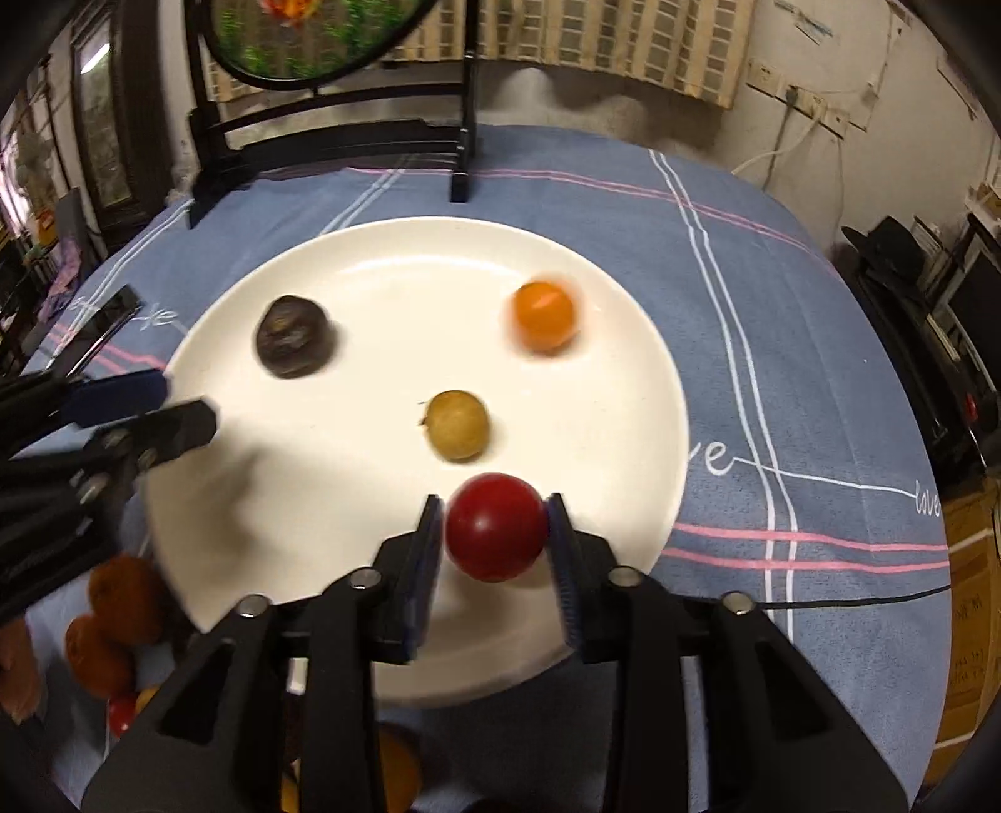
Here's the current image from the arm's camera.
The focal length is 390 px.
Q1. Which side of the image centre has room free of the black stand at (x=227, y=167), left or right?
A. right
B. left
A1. A

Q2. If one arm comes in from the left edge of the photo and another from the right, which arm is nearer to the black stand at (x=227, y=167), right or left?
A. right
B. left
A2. B

